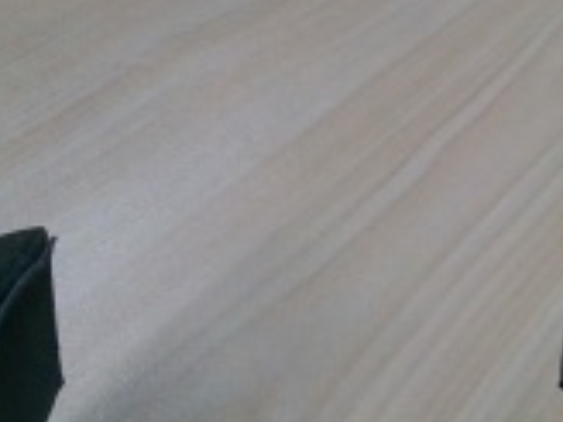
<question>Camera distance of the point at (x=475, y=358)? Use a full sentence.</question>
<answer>The camera sees the point at (x=475, y=358) at a depth of 16.3 cm.</answer>
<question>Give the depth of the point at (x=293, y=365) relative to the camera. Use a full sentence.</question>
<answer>The scene depth at the point at (x=293, y=365) is 15.0 cm.</answer>
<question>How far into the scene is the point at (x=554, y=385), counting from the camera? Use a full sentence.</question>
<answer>The photo places the point at (x=554, y=385) at a depth of 16.5 cm.</answer>
